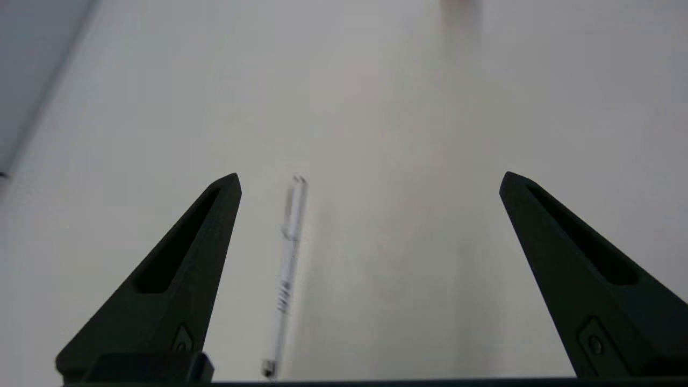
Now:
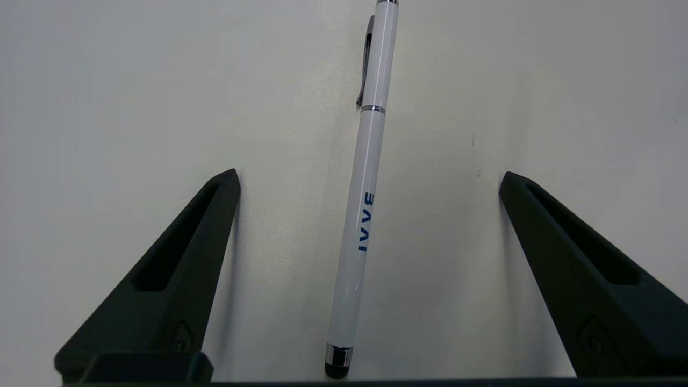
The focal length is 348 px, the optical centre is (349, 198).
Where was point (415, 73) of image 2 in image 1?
[319, 219]
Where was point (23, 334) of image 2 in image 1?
hidden
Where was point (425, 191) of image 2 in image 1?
[323, 282]
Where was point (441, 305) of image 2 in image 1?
[330, 342]
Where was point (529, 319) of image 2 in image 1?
[376, 348]
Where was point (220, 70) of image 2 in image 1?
hidden
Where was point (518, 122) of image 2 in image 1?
[373, 243]
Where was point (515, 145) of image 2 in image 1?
[371, 255]
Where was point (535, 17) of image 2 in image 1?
[383, 185]
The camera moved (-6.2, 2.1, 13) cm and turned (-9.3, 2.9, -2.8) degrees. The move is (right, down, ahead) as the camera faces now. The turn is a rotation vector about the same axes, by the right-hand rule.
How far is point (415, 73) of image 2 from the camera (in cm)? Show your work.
Match in image 1: (319, 219)
Lens distortion: small
Corrected for the turn = (319, 219) rotated by (9.3, -2.9, 2.8) degrees = (301, 160)
Shift in x = 301 - 415 = -114 px
Pixels from centre = 301 - 349 = -48 px
Depth = (focal length * move right - pixels from centre * move ahead) / shift = (348 * (-6.2) - (-48) * 13) / (-114) = (-2157.6 - (-624)) / (-114) = -1533.6 / (-114) = 13.5 cm
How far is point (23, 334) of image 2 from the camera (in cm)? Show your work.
Match in image 1: hidden, so can't triangulate
Depth by eye: about 12.0 cm
